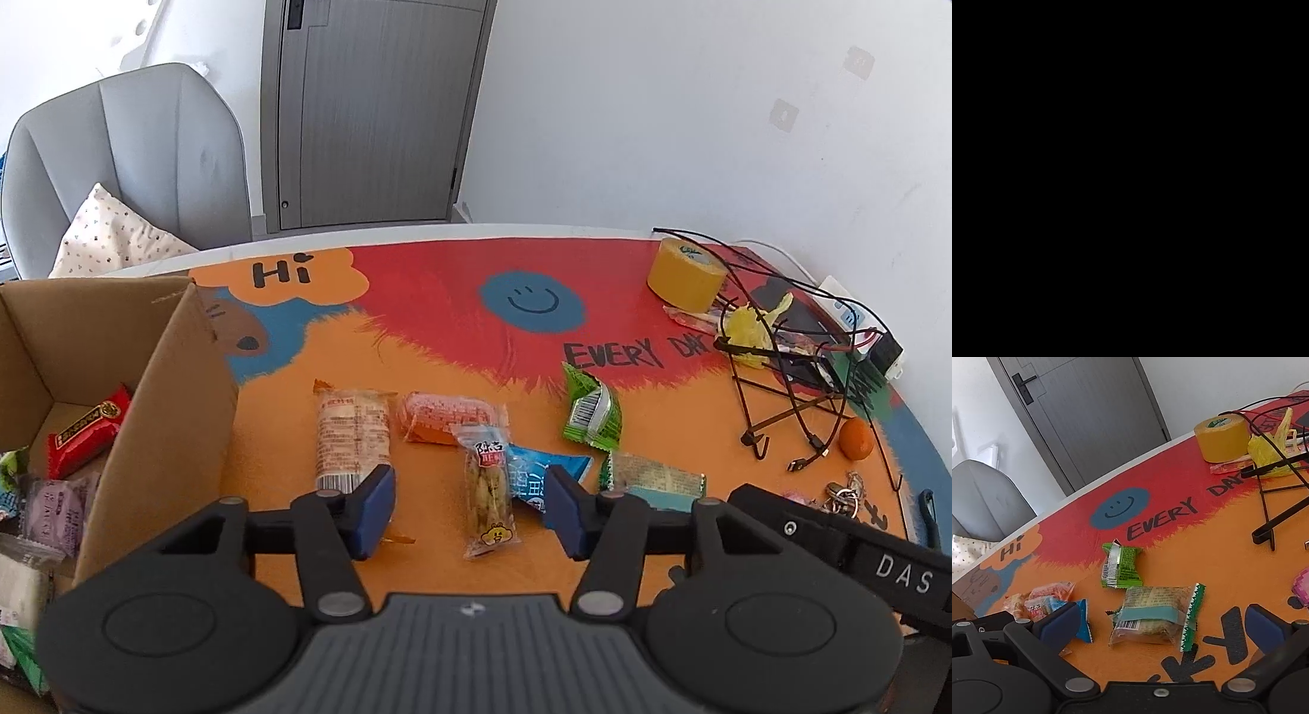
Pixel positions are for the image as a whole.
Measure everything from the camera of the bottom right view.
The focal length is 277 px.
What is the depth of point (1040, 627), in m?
0.096
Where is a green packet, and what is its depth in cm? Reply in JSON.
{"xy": [1122, 567], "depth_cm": 27.2}
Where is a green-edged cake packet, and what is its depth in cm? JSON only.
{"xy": [1155, 615], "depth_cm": 21.5}
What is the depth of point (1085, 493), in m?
0.486
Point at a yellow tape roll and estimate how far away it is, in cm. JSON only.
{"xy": [1222, 438], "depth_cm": 36.4}
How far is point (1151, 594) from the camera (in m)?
0.237
